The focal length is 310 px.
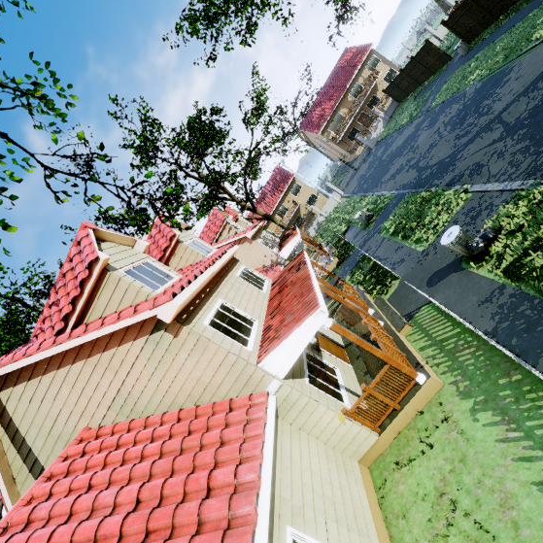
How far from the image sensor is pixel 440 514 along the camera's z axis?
540 centimetres

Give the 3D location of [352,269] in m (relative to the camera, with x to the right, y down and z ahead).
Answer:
(4.73, -0.10, 18.13)

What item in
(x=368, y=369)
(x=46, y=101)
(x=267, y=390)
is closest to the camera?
(x=267, y=390)

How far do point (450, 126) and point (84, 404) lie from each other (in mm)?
20542

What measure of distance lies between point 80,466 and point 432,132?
2290cm

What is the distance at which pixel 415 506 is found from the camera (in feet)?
19.7

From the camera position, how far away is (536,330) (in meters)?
5.90

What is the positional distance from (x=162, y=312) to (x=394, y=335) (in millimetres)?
6723

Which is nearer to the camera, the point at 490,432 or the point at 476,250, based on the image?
the point at 490,432

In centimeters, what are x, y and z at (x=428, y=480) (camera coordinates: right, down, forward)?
(314, 417, 606)

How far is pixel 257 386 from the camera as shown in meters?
7.35

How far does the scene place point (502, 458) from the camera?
16.7 ft

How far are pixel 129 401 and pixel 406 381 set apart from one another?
22.6 feet

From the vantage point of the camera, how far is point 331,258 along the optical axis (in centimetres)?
2184

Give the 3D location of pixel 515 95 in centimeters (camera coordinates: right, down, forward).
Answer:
(963, -693, 1227)

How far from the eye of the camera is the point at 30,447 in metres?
8.08

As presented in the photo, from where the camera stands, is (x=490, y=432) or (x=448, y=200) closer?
(x=490, y=432)

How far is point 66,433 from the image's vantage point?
7.92 metres

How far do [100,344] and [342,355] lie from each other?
7.92 meters

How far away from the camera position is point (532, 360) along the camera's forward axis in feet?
18.5

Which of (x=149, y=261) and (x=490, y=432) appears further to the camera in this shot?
(x=149, y=261)

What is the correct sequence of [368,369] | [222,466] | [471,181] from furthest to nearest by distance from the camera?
[471,181] > [368,369] > [222,466]

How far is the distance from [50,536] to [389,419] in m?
6.94
